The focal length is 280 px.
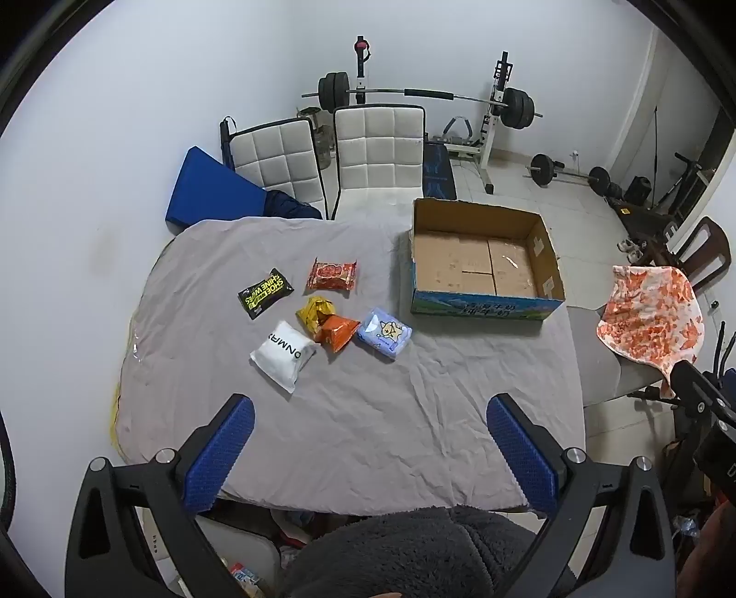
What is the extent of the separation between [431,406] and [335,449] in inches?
7.51

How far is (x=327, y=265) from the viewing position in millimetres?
627

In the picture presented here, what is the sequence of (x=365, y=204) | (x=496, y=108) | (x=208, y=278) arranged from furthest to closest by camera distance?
(x=496, y=108) → (x=365, y=204) → (x=208, y=278)

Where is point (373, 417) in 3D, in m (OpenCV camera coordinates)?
(0.006, 0.192, 0.485)

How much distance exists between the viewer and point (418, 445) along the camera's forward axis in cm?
45.8

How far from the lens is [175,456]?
0.07m

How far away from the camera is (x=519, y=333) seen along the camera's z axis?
553mm

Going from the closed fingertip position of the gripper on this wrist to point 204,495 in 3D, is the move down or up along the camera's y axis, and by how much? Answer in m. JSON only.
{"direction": "down", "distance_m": 0.026}

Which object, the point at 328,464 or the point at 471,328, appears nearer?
the point at 328,464

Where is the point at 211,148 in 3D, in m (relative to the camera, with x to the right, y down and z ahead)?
(-0.613, -0.627, 0.831)

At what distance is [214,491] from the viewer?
0.239 ft

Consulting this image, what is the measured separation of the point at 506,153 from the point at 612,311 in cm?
185.0

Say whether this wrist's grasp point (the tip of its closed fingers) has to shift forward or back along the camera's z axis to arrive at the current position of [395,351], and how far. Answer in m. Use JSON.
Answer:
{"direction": "forward", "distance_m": 0.391}

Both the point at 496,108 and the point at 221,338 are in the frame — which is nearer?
the point at 221,338

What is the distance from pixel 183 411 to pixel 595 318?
1.36 m

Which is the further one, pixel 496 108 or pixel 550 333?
pixel 496 108

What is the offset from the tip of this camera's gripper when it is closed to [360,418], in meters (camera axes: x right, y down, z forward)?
(-0.017, 0.158, 0.354)

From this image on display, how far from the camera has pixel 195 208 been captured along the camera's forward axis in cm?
76.0

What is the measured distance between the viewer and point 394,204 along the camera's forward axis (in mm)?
1190

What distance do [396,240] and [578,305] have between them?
1.36m

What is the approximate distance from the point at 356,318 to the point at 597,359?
35.61 inches

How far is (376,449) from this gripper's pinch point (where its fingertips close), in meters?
0.39

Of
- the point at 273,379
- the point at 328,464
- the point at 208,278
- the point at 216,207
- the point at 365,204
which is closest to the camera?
the point at 328,464

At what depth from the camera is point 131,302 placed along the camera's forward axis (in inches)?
22.52

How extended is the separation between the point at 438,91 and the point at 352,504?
209.2 centimetres

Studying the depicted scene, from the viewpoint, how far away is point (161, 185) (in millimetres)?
623

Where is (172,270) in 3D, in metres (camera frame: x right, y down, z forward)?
(-0.551, -0.114, 0.640)
